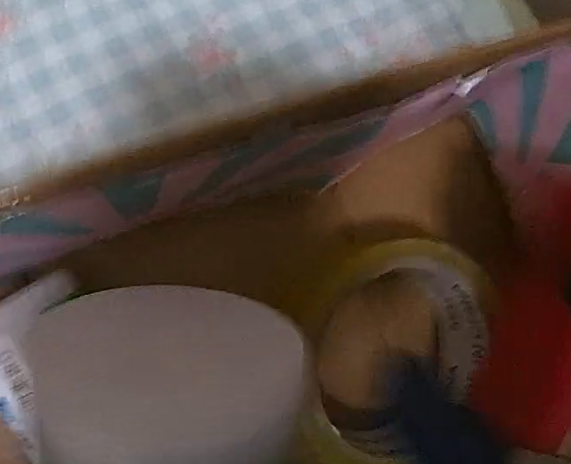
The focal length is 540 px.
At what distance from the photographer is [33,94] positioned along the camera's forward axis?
0.689 ft

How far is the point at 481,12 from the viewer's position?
281mm

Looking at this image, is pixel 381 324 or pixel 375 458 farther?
pixel 381 324

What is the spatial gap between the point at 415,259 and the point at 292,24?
0.404ft

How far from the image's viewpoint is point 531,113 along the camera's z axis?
0.20 meters

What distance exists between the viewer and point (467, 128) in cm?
25.2

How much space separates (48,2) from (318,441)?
0.22m

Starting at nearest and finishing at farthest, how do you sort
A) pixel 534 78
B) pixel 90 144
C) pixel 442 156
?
pixel 534 78, pixel 90 144, pixel 442 156

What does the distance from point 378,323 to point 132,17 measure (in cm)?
17.6

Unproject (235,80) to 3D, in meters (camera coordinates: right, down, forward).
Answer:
(-0.021, -0.068, 0.234)

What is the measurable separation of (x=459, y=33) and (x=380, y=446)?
20.9cm

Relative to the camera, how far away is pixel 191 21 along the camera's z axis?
23.1 cm

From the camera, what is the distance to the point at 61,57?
8.43 inches

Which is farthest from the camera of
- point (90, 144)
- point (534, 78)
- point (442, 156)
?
point (442, 156)

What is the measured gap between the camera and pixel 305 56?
9.55 inches

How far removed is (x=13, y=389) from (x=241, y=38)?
6.97 inches

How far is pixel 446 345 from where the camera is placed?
231 mm

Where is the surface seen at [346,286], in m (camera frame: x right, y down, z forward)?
(0.023, 0.020, 0.201)

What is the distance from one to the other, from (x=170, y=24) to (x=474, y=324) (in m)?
0.19

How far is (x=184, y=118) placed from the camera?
8.90 inches

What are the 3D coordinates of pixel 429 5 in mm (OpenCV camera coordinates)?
(81, -118, 264)

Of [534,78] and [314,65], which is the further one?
[314,65]

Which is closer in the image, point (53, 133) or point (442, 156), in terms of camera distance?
point (53, 133)
